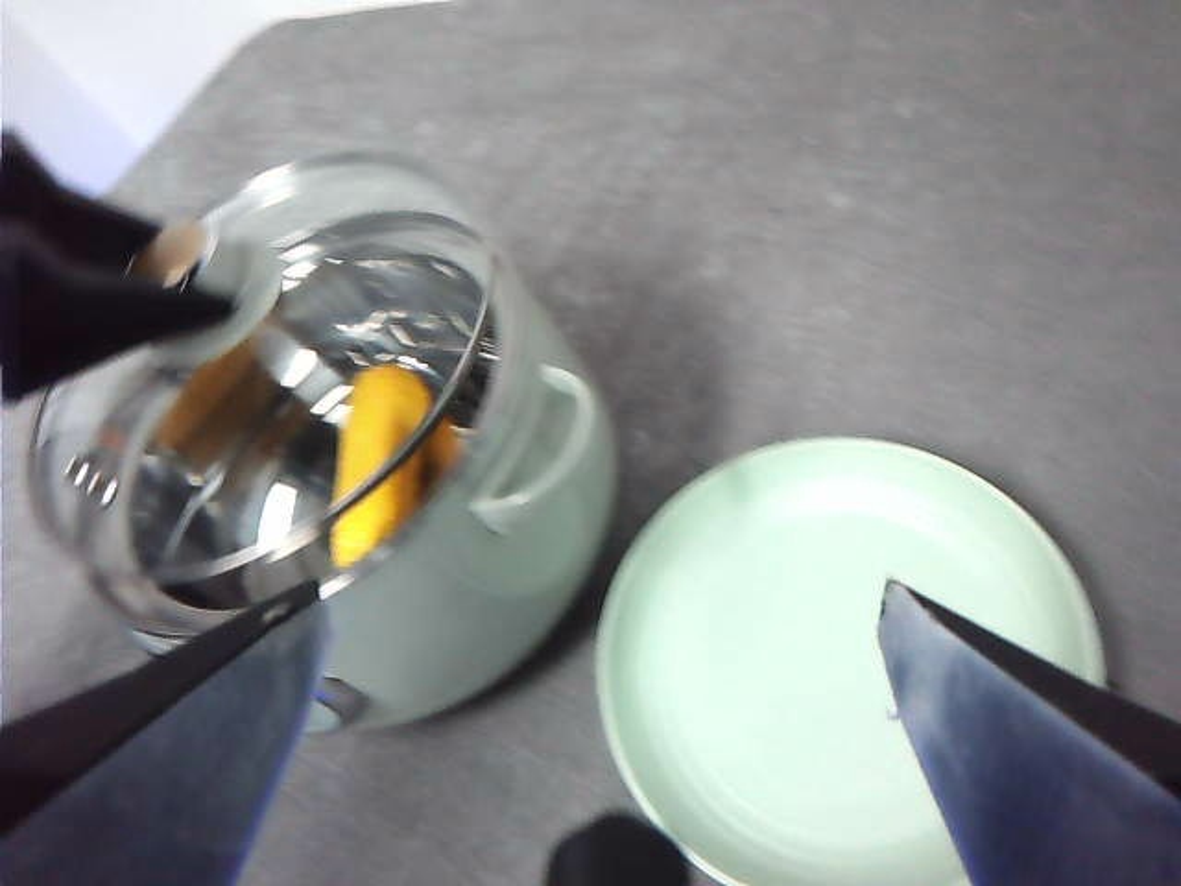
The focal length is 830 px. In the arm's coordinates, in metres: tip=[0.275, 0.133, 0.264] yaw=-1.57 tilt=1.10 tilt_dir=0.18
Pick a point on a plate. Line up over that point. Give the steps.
Plate: pixel (831, 626)
Spot straight below the gripper: below the picture
Gap right in the picture ≈ 0.028 m
Gap up in the picture ≈ 0.111 m
Picture right, in the arm's axes = (cos(yaw), sin(yaw)) = (cos(-1.57), sin(-1.57)) = (0.001, -1.000)
Picture up, in the arm's axes = (-sin(yaw), cos(yaw)) = (1.000, 0.001)
Move = gap right × picture right + gap up × picture up = 0.028 × (0.001, -1.000) + 0.111 × (1.000, 0.001) = (0.111, -0.028) m
Target = tip + move = (0.275, 0.133) + (0.111, -0.028) = (0.386, 0.105) m
Distance to move = √(0.111² + (-0.028)²) = 0.114 m
Lined up before the move (within 0.02 m)? 0.114 ≥ 0.02, so no
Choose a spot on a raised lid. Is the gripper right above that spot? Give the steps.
Raised lid: pixel (113, 480)
Spot straight below the gripper: below the picture
Gap right in the picture ≈ -0.293 m
Gap up in the picture ≈ 0.178 m
Picture right, in the arm's axes = (cos(yaw), sin(yaw)) = (cos(-1.57), sin(-1.57)) = (0.001, -1.000)
Picture up, in the arm's axes = (-sin(yaw), cos(yaw)) = (1.000, 0.001)
Move = gap right × picture right + gap up × picture up = -0.293 × (0.001, -1.000) + 0.178 × (1.000, 0.001) = (0.178, 0.293) m
Target = tip + move = (0.275, 0.133) + (0.178, 0.293) = (0.453, 0.426) m
Distance to move = √(0.178² + 0.293²) = 0.343 m
Lined up (within 0.02 m)? 0.343 ≥ 0.02, so no
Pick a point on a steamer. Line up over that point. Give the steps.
Steamer: pixel (499, 556)
Spot straight below the gripper: below the picture
Gap right in the picture ≈ -0.101 m
Gap up in the picture ≈ 0.123 m
Picture right, in the arm's axes = (cos(yaw), sin(yaw)) = (cos(-1.57), sin(-1.57)) = (0.001, -1.000)
Picture up, in the arm's axes = (-sin(yaw), cos(yaw)) = (1.000, 0.001)
Move = gap right × picture right + gap up × picture up = -0.101 × (0.001, -1.000) + 0.123 × (1.000, 0.001) = (0.123, 0.101) m
Target = tip + move = (0.275, 0.133) + (0.123, 0.101) = (0.398, 0.234) m
Distance to move = √(0.123² + 0.101²) = 0.159 m
Lined up before the move (within 0.02 m)? 0.159 ≥ 0.02, so no
